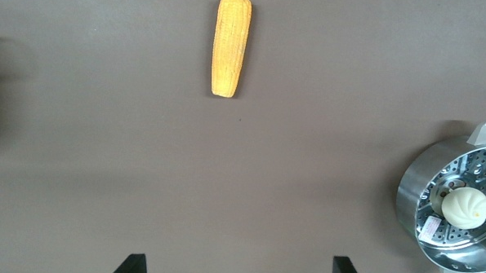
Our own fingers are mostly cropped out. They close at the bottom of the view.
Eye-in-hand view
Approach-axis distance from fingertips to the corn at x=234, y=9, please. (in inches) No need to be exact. Projected onto the approach axis, the distance from the fingertips to the corn at x=234, y=9 comes to 13 in.
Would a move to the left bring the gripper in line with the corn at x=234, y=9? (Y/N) Y
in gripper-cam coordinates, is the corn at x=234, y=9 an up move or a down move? For the jaws to point directly at the corn at x=234, y=9, the camera frame direction is up.
